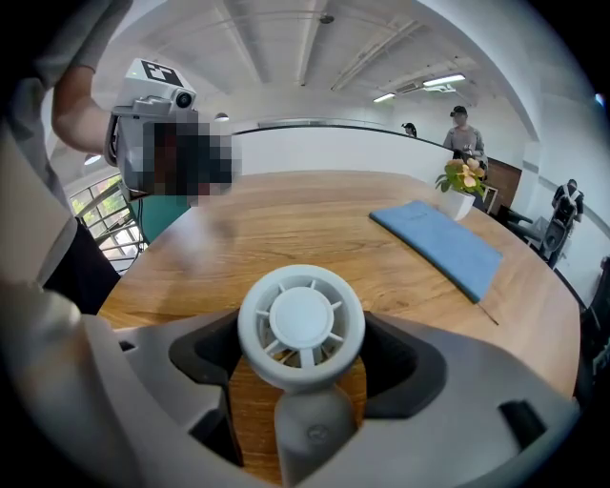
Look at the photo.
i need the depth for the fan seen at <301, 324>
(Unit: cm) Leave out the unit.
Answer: 8.2
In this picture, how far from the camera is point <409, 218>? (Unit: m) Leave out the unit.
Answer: 0.226
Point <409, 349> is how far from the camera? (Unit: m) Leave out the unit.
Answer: 0.050
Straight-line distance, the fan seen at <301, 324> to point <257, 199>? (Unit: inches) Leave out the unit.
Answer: 13.2
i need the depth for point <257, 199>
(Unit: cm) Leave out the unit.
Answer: 35.1
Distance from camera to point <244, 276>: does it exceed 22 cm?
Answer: no
